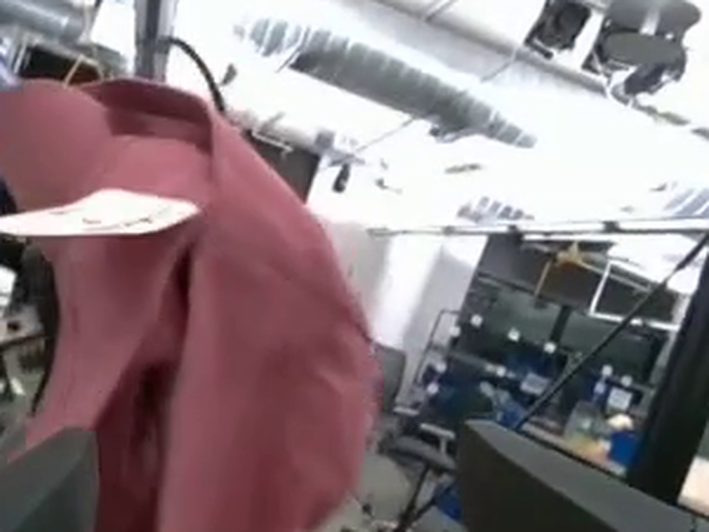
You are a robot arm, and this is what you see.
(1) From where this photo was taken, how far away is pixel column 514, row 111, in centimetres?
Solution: 482.1
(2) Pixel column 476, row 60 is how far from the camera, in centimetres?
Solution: 473.5
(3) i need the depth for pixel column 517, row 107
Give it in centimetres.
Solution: 481.2
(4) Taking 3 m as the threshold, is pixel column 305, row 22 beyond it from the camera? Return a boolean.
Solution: true
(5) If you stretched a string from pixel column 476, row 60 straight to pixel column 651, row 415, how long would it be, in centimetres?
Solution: 426.6
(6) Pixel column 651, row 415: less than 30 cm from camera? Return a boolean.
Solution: false
